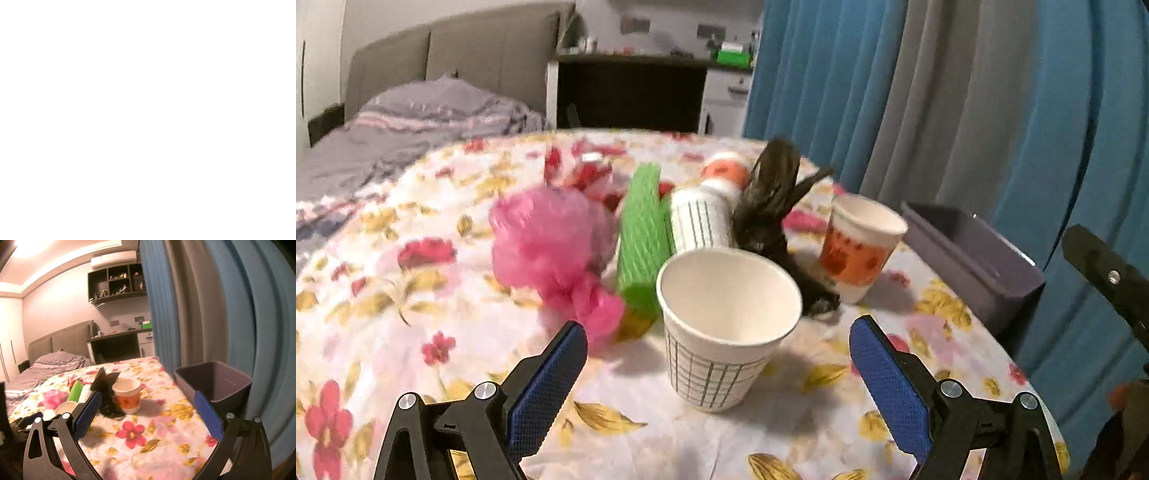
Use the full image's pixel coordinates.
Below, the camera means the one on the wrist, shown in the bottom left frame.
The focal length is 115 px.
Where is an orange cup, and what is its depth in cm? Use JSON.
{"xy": [128, 397], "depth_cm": 26.2}
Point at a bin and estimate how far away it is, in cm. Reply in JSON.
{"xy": [218, 384], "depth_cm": 44.9}
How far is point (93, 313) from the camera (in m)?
1.825
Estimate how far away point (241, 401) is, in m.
0.259
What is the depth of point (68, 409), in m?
0.215
